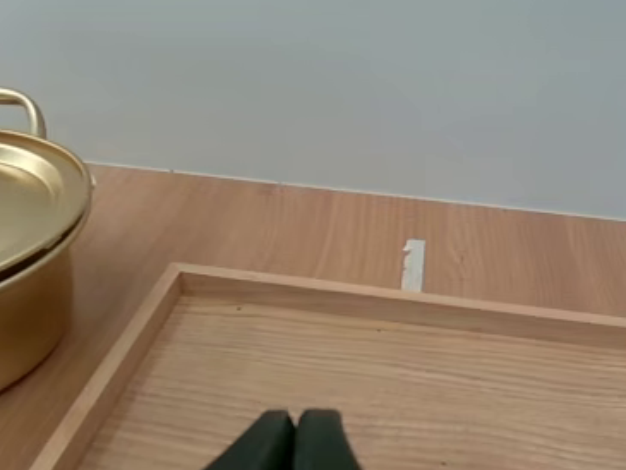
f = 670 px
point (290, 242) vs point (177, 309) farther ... Point (290, 242)
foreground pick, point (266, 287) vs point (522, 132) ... Point (266, 287)
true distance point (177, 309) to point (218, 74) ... 184 mm
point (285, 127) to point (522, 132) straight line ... 163 mm
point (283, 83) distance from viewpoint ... 456 mm
